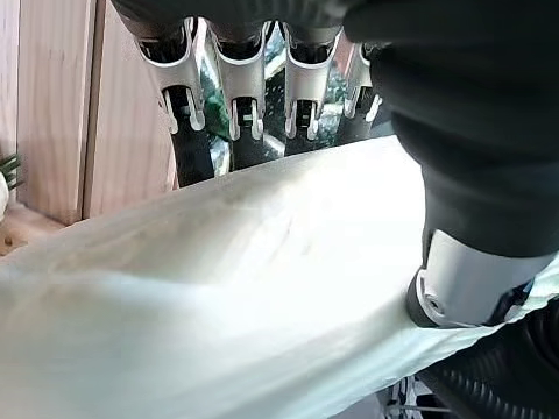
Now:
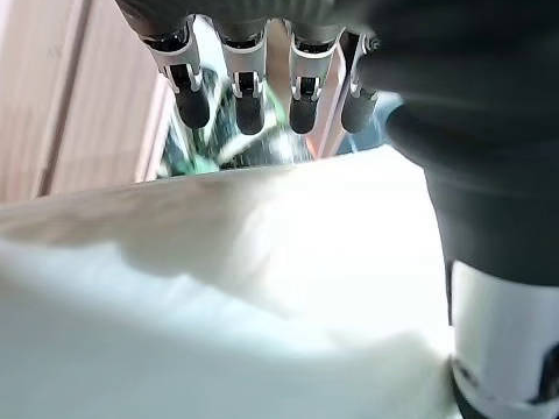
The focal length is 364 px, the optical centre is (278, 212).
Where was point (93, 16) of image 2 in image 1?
out of view
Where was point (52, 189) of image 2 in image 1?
[93, 129]
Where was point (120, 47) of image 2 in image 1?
out of view
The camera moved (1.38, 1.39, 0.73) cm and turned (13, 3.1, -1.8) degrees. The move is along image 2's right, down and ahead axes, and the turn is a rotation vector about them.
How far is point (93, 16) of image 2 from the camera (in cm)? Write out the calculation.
In image 1: out of view, so can't triangulate
Depth by eye: about 28.9 cm
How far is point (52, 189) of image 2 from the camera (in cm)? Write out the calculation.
In image 1: (93, 129)
Lens distortion: small
Without the rotation = (93, 129) rotated by (-13, -3.1, 1.8) degrees = (74, 206)
Disparity in x = 74 - 52 = 22 px
Pixels from centre = 74 - 278 = -204 px
Depth = (focal length * move right - pixels from centre * move ahead) / disparity = (364 * 1.38 - (-204) * 0.73) / 22 = (502.32 - (-148.92)) / 22 = 651.24 / 22 = 29.6 cm
